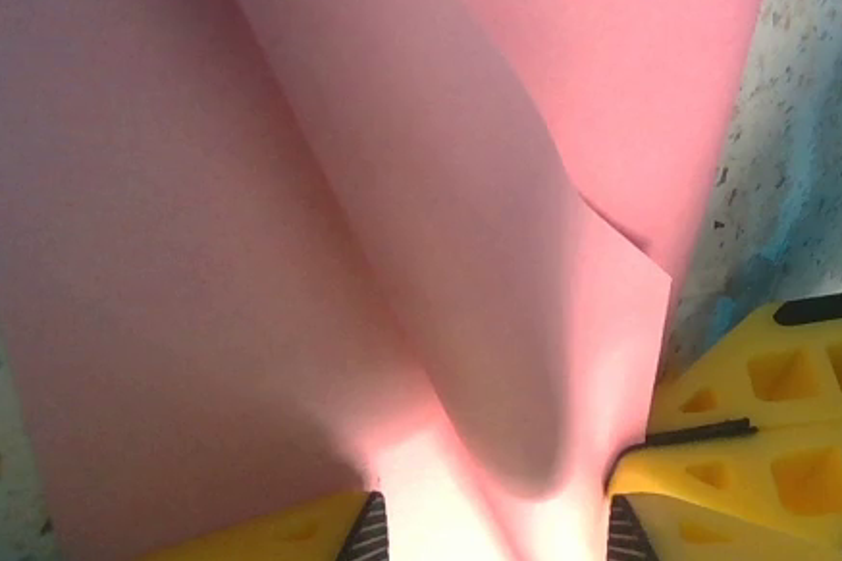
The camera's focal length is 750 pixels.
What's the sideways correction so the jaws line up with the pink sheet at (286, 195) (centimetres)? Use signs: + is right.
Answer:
-1.9
